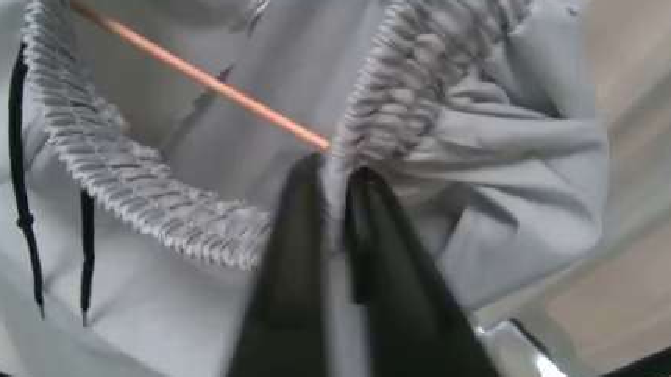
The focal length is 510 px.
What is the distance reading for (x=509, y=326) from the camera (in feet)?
4.743

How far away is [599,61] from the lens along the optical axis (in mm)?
1017

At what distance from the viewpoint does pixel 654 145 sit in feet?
3.302

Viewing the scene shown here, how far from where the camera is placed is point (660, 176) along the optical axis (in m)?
1.015

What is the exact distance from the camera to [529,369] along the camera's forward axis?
4.610 ft

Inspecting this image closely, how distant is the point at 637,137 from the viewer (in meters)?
1.020

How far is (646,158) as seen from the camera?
1024mm

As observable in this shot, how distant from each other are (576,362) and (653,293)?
31.0cm

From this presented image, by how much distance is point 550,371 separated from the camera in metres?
1.414

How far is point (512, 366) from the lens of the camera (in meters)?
1.387

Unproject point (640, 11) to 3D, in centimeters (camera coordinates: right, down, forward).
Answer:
(54.5, -31.9, 94.7)

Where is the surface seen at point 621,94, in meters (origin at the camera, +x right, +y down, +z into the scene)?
(0.547, -0.182, 1.012)

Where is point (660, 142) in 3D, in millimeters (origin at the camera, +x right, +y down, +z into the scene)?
(610, -87, 997)
